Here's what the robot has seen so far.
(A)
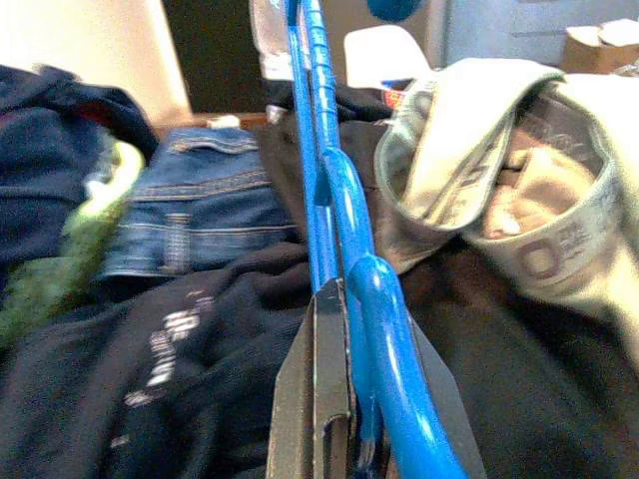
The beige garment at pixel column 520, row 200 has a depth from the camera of 18.2 cm.
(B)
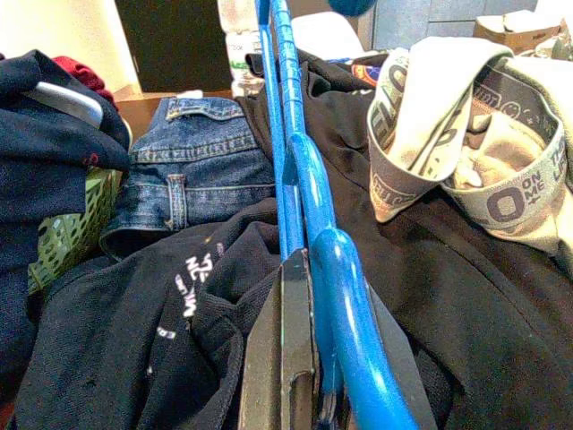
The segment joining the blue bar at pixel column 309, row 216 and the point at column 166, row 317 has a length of 14.6 cm.
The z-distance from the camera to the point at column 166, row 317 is 20.0 cm.
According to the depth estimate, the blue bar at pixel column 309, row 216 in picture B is 9.0 cm from the camera.
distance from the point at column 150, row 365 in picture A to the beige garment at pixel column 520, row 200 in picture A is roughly 19.3 cm
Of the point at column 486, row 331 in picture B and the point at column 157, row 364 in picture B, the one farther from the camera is the point at column 157, row 364 in picture B.
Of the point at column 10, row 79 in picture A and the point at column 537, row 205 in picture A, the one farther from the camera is the point at column 10, row 79 in picture A.
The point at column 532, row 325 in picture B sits 17.2 cm from the camera.
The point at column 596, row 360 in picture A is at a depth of 16.7 cm.
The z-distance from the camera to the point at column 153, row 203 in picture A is 29.9 cm.
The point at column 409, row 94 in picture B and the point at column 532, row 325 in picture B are 14.4 cm apart.
